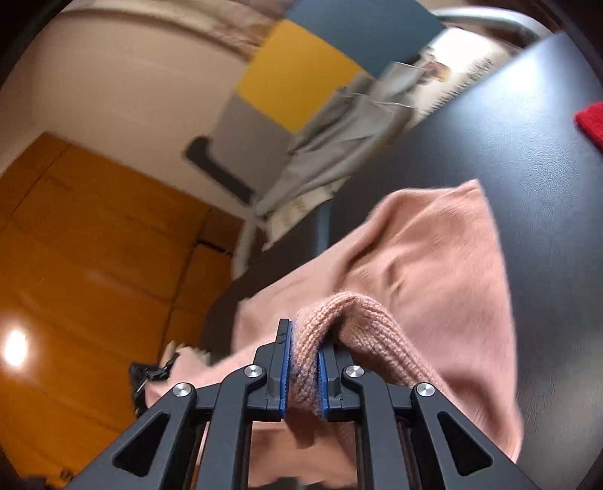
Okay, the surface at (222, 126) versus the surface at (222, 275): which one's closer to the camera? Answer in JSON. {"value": "surface at (222, 126)"}
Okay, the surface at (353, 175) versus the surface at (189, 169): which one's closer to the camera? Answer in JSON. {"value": "surface at (353, 175)"}
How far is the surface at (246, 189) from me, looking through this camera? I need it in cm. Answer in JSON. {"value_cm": 118.6}
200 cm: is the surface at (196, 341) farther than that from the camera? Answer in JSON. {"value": false}
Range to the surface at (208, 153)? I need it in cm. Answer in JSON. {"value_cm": 109.7}
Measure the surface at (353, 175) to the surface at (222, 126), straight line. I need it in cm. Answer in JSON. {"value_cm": 84.3}
